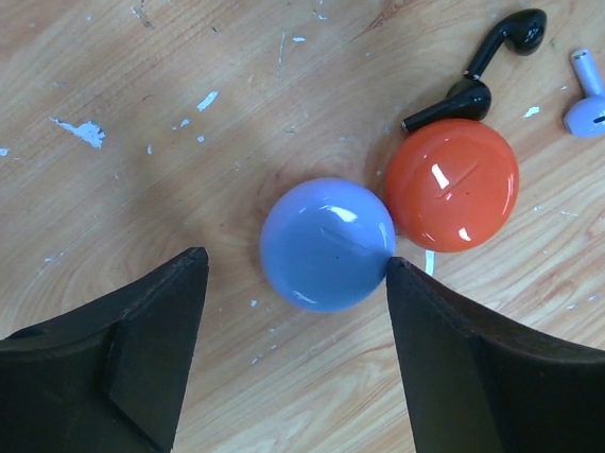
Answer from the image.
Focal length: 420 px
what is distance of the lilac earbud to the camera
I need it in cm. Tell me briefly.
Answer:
Somewhere near 15.6 cm.
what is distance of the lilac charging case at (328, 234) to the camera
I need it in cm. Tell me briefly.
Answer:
Somewhere near 14.2 cm.
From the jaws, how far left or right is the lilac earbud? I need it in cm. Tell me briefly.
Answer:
About 11.2 cm right, I think.
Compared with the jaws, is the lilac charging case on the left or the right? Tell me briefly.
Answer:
Right, that's it.
